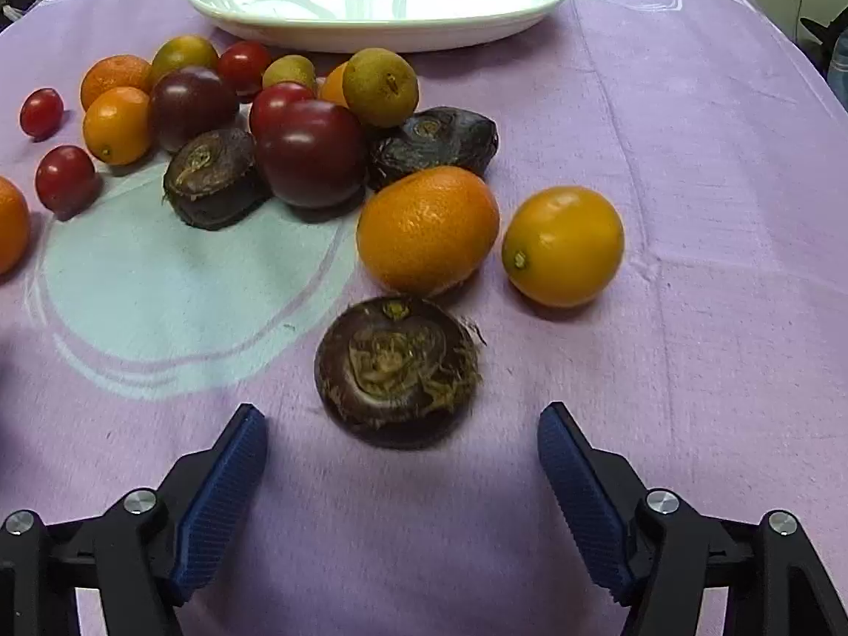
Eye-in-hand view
Compared with the spot now at the image centre, does the small round red tomato at (66, 176) slip out of the picture later or earlier when the camera turns right?
Answer: earlier
Reading the objects left to right like words in a sentence, does the dark brown fruit at (394, 363) come before or after the small round red tomato at (66, 176)?
Answer: after
